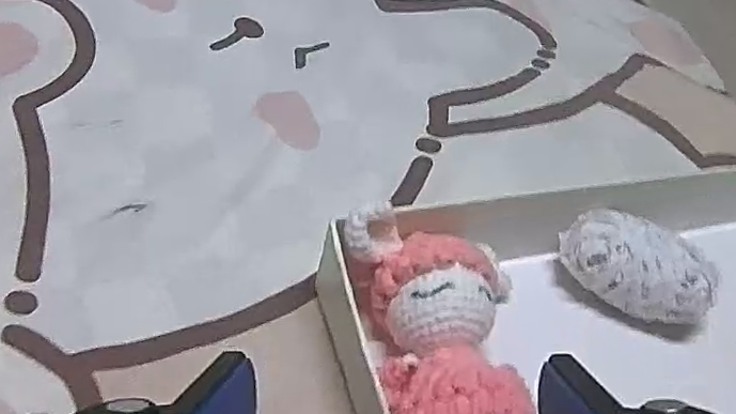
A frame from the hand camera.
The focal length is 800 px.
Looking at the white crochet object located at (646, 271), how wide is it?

Approximately 4.7cm.

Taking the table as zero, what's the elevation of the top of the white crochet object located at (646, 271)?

Approximately 4.6cm.

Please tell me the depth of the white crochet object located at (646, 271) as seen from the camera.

Approximately 37.4cm.

